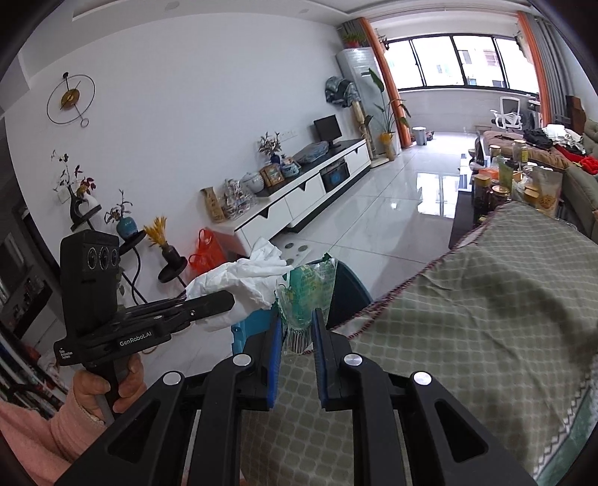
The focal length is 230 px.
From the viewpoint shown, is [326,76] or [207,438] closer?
[207,438]

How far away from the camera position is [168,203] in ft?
4.648

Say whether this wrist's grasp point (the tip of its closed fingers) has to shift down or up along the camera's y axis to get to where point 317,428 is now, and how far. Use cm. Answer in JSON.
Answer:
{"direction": "down", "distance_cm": 8.5}

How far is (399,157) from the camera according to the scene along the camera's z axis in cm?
273.3

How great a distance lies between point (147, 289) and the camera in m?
1.374

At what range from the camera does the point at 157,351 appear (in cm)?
129.8

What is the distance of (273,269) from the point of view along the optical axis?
0.709ft

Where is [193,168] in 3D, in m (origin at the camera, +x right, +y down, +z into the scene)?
(-0.754, -0.668, 1.501)

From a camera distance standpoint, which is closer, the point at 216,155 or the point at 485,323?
the point at 485,323

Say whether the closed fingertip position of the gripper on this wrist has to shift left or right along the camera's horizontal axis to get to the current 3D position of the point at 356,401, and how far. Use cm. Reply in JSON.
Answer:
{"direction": "right", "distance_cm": 1.9}

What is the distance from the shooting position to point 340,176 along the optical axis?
217.4 centimetres

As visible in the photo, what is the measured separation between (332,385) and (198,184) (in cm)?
176.4

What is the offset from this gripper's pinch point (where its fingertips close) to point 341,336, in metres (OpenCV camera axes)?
(0.019, -0.002, -0.034)

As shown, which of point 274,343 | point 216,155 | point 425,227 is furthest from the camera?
point 216,155

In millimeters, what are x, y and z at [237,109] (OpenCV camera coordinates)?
(-494, -1276, 1640)

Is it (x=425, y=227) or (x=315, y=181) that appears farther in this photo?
(x=315, y=181)

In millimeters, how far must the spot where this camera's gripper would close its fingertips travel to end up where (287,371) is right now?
76

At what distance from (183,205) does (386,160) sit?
8.243 feet

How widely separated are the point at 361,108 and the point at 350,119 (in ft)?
0.771

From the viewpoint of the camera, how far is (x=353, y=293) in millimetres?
342

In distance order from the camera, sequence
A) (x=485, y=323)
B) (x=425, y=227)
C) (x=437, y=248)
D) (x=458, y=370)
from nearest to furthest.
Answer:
(x=458, y=370) < (x=485, y=323) < (x=437, y=248) < (x=425, y=227)

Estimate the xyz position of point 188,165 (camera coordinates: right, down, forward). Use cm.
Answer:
(-78.4, -68.4, 146.9)

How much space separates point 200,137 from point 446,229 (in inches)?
75.56

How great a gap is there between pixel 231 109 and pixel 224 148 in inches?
15.01

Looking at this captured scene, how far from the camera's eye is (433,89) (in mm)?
2848

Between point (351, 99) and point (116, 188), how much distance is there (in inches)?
109.18

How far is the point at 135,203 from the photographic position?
1241 mm
